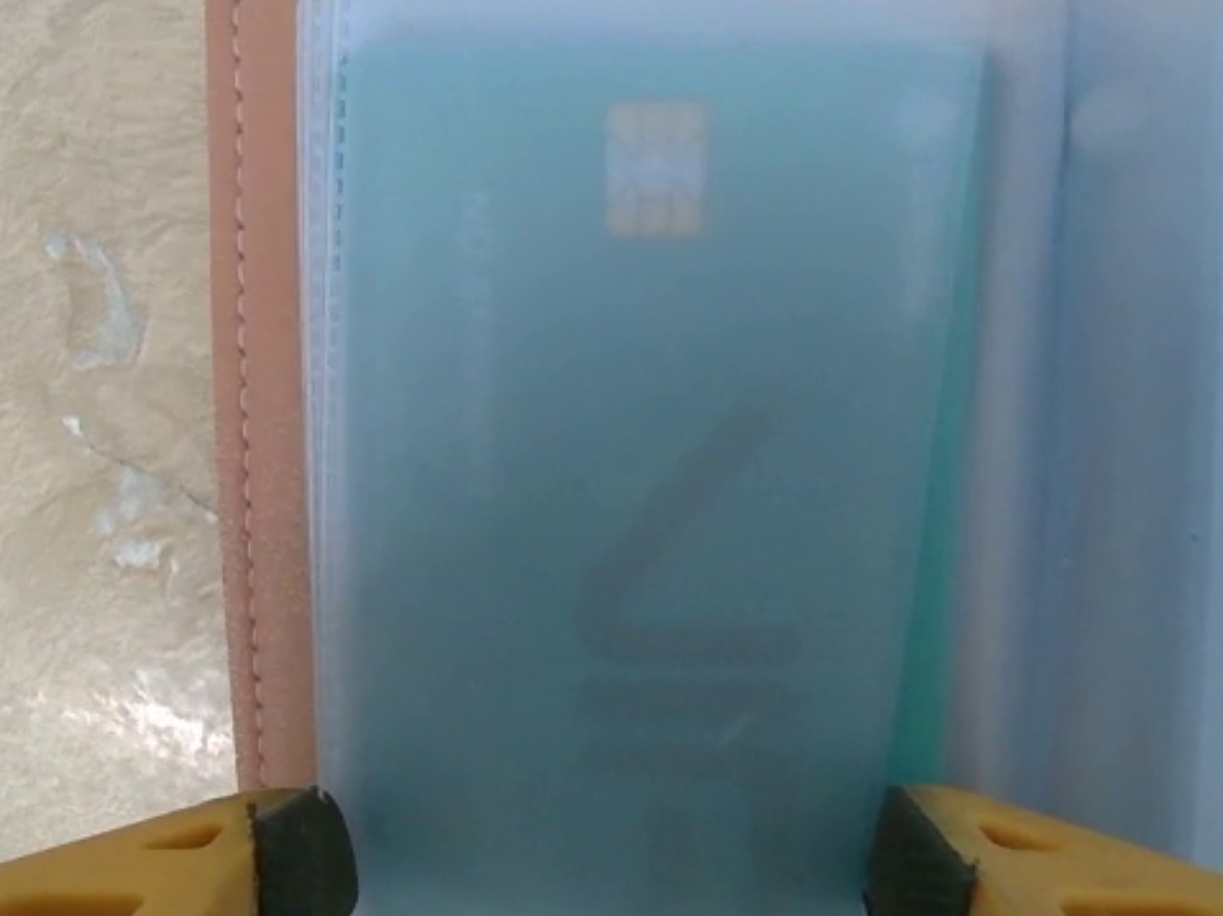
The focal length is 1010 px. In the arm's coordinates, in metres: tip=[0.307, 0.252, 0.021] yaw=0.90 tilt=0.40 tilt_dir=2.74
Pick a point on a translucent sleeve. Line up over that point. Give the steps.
Translucent sleeve: pixel (367, 710)
Where the gripper would land: (603, 830)
Offset right in the picture ≈ -0.022 m
Offset up in the picture ≈ 0.012 m
Picture right, in the arm's axes = (cos(yaw), sin(yaw)) = (cos(0.90), sin(0.90)) = (0.622, 0.783)
Picture up, in the arm's axes = (-sin(yaw), cos(yaw)) = (-0.783, 0.622)
Move = offset right × picture right + offset up × picture up = -0.022 × (0.622, 0.783) + 0.012 × (-0.783, 0.622) = (-0.023, -0.010) m
Target = tip + move = (0.307, 0.252) + (-0.023, -0.010) = (0.284, 0.242) m
Distance to move = √((-0.023)² + (-0.010)²) = 0.025 m
Lined up already (within 0.02 m)? 0.025 ≥ 0.02, so no
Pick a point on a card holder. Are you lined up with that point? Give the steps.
Card holder: pixel (262, 374)
Where the gripper would land: (603, 830)
Offset right in the picture ≈ -0.035 m
Offset up in the picture ≈ 0.042 m
Picture right, in the arm's axes = (cos(yaw), sin(yaw)) = (cos(0.90), sin(0.90)) = (0.622, 0.783)
Picture up, in the arm's axes = (-sin(yaw), cos(yaw)) = (-0.783, 0.622)
Move = offset right × picture right + offset up × picture up = -0.035 × (0.622, 0.783) + 0.042 × (-0.783, 0.622) = (-0.055, -0.001) m
Target = tip + move = (0.307, 0.252) + (-0.055, -0.001) = (0.252, 0.251) m
Distance to move = √((-0.055)² + (-0.001)²) = 0.055 m
Lined up (within 0.02 m)? 0.055 ≥ 0.02, so no
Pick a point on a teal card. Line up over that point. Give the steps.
Teal card: pixel (653, 479)
Where the gripper would land: (603, 830)
Offset right in the picture ≈ 0.005 m
Offset up in the picture ≈ 0.033 m
Picture right, in the arm's axes = (cos(yaw), sin(yaw)) = (cos(0.90), sin(0.90)) = (0.622, 0.783)
Picture up, in the arm's axes = (-sin(yaw), cos(yaw)) = (-0.783, 0.622)
Move = offset right × picture right + offset up × picture up = 0.005 × (0.622, 0.783) + 0.033 × (-0.783, 0.622) = (-0.023, 0.024) m
Target = tip + move = (0.307, 0.252) + (-0.023, 0.024) = (0.284, 0.276) m
Distance to move = √((-0.023)² + 0.024²) = 0.033 m
Lined up already (within 0.02 m)? 0.033 ≥ 0.02, so no
